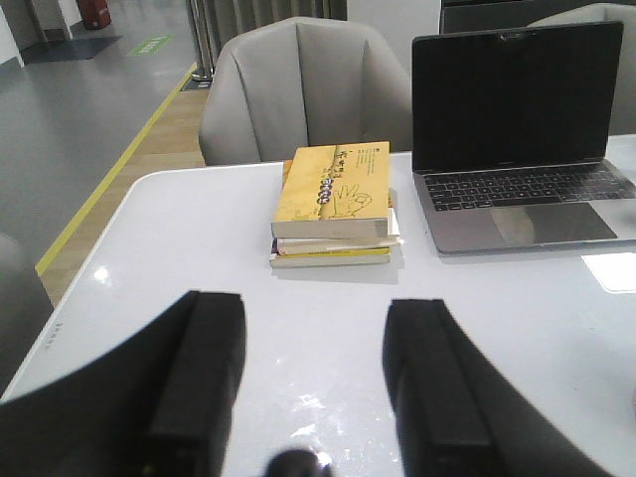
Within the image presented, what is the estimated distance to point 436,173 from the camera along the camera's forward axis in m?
0.780

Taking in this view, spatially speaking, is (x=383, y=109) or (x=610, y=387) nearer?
(x=610, y=387)

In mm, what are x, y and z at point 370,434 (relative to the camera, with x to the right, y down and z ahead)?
(45, 190, 427)

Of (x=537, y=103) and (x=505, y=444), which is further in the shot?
(x=537, y=103)

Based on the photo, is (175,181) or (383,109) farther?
(383,109)

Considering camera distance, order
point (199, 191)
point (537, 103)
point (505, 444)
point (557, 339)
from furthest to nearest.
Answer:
point (199, 191) > point (537, 103) > point (557, 339) > point (505, 444)

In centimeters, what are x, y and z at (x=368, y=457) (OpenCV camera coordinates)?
(4.1, 20.2, 41.1)

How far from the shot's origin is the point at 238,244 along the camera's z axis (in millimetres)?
680

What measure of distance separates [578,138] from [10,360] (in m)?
0.908

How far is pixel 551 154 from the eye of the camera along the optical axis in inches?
30.49

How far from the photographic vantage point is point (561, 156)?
776 millimetres

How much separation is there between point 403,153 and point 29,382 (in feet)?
2.099

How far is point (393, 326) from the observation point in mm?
103

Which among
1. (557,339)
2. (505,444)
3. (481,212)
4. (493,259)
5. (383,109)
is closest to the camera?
(505,444)

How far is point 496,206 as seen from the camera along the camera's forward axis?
0.690 metres

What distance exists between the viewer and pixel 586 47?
709 mm

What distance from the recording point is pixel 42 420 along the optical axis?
65 mm

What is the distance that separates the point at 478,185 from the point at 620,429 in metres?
0.397

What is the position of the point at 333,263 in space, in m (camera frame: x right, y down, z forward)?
(0.019, 0.061, 0.623)

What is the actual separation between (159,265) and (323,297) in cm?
23.5

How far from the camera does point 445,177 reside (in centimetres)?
76.6

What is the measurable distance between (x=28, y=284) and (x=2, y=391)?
151 millimetres

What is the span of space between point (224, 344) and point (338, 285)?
0.504 metres
